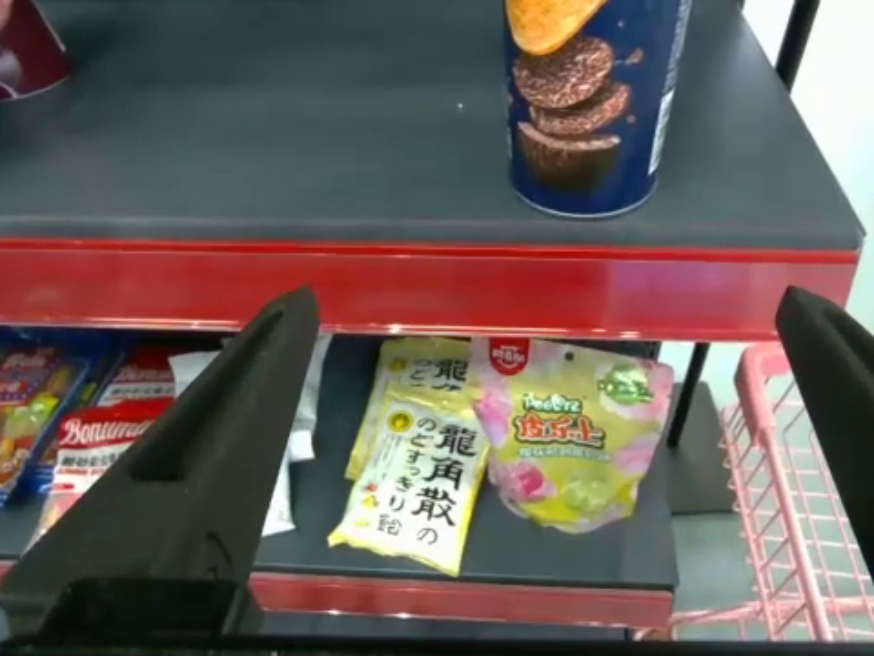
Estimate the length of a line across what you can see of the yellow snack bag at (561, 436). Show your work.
True size ~ 15.8 cm
Endpoints: (480, 420), (653, 455)
Size in pixels = sqrt((653 - 480)**2 + (455 - 420)**2) = 177 px
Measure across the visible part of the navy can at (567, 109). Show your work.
True size ~ 6.3 cm
Endpoints: (508, 109), (669, 109)
Size in pixels = 669 - 508 = 161 px
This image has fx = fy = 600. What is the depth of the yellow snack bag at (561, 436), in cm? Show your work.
Distance = focal length * true size / size in pixels = 600 * 15.8 / 177 = 53.6 cm
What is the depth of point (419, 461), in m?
0.634
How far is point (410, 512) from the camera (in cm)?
61.6
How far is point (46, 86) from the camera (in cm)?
36.2
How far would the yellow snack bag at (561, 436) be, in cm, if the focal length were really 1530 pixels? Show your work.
Distance = focal length * true size / size in pixels = 1530 * 15.8 / 177 = 136.6 cm
